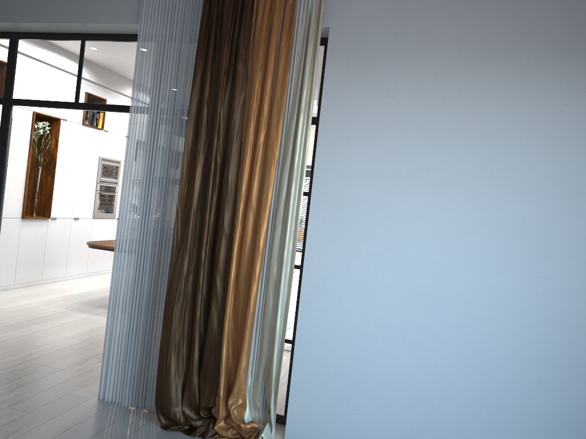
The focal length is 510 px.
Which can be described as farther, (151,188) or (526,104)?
(151,188)

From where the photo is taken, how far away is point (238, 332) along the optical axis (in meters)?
3.29

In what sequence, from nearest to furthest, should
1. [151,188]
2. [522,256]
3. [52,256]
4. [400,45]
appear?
[522,256] → [400,45] → [151,188] → [52,256]

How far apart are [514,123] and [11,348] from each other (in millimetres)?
4417

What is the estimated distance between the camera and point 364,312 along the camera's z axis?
318 centimetres

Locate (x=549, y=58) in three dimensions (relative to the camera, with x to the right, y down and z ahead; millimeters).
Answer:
(1483, -859, 2938)

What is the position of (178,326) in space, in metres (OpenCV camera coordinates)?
(-0.75, 0.78, 3.30)

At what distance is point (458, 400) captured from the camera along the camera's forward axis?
9.91ft

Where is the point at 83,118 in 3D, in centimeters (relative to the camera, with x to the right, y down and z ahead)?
(-318, -133, 771)

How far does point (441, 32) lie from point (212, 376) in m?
2.61

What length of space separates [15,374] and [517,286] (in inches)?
144

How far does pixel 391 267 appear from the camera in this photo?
315 centimetres

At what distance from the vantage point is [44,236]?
7212 millimetres

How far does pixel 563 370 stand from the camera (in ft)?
9.44

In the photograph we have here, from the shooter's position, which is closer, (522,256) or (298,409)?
(522,256)

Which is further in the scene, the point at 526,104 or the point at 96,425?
the point at 96,425

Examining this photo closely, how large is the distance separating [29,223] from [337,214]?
5339mm

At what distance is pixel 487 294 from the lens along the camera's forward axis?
9.82 ft

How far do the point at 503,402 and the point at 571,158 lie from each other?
1.47 meters

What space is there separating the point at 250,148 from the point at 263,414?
1.73 metres

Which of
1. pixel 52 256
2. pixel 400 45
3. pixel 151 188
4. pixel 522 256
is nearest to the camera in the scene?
pixel 522 256

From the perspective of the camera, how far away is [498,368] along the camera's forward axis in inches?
117

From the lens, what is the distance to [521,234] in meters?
2.95
